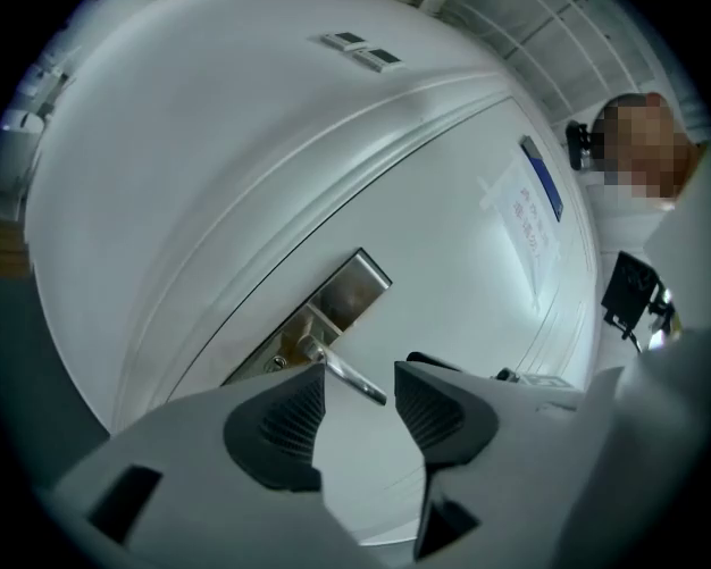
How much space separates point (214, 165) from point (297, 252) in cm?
19.2

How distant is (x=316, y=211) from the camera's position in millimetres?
217

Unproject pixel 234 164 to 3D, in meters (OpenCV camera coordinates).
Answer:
(-0.170, -0.171, 0.182)

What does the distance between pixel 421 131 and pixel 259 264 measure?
0.356 metres

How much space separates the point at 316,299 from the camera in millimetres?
221

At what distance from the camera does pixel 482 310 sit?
285 millimetres

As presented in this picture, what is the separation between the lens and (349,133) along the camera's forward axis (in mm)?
207

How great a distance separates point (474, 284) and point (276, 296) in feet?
1.077

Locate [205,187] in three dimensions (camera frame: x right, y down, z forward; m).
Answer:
(-0.212, -0.137, 0.176)

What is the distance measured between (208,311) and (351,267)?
210 millimetres

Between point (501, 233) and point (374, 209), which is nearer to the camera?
point (374, 209)

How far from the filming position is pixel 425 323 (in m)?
0.262

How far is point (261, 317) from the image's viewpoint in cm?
21.2

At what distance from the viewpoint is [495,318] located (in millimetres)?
294

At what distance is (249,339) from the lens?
0.687 feet

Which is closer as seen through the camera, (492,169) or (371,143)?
(371,143)

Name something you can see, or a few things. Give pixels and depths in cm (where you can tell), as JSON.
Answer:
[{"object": "small round lock cylinder", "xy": [279, 361], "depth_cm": 21.4}, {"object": "lever", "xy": [335, 364]}, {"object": "plate", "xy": [346, 286], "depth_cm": 22.6}]

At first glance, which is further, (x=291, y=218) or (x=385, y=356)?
(x=385, y=356)
